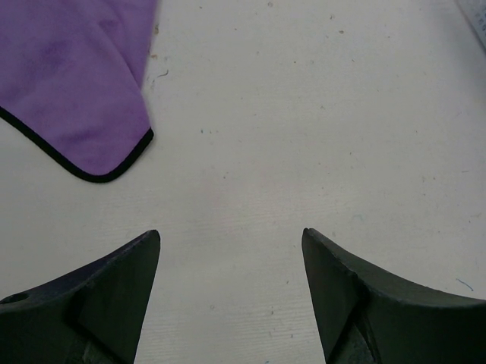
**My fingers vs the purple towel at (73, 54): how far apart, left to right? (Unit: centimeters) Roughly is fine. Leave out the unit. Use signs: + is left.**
20

